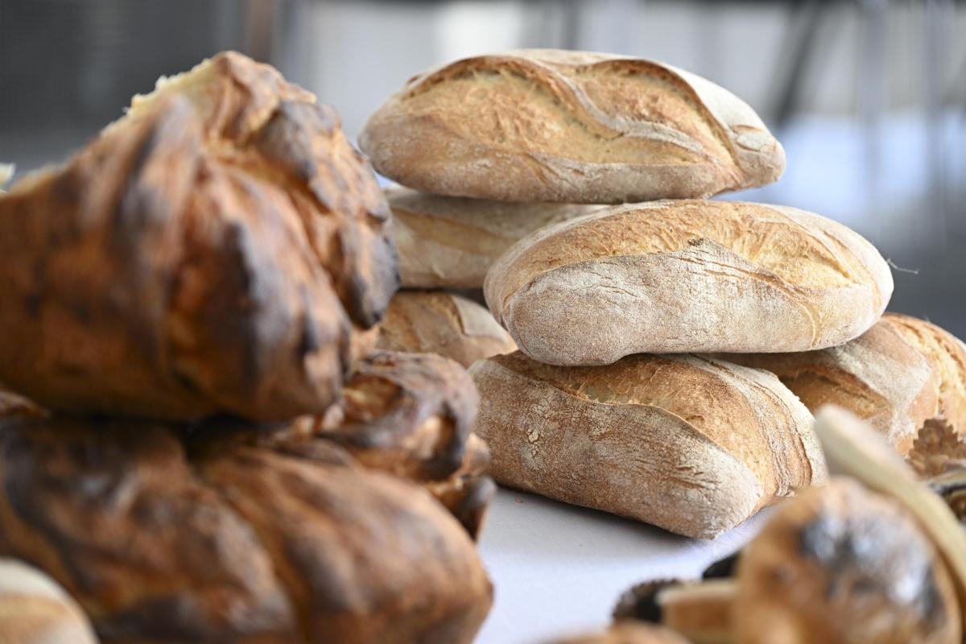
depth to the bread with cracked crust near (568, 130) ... 970 millimeters.
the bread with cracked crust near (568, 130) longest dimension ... 260 millimeters.
